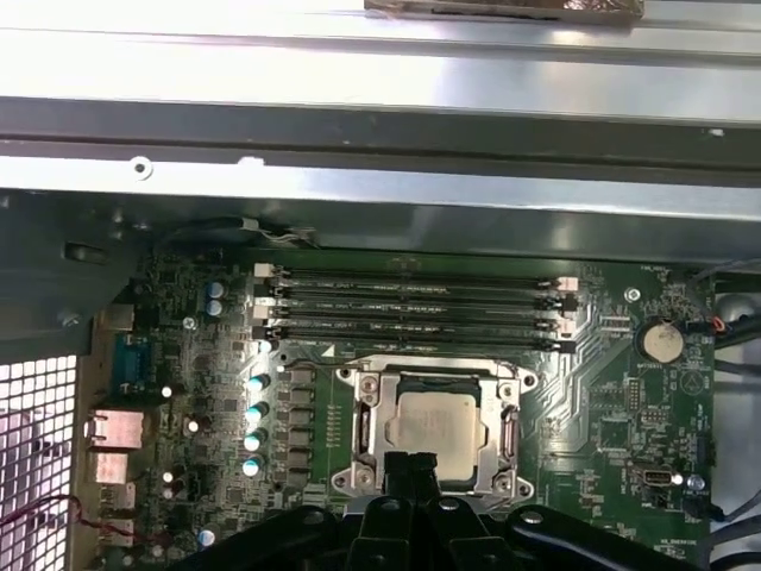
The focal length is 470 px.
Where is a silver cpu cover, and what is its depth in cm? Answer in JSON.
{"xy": [453, 409], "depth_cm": 23.3}
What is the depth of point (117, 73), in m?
0.272
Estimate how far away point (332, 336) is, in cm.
24.2
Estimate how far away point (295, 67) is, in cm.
27.4
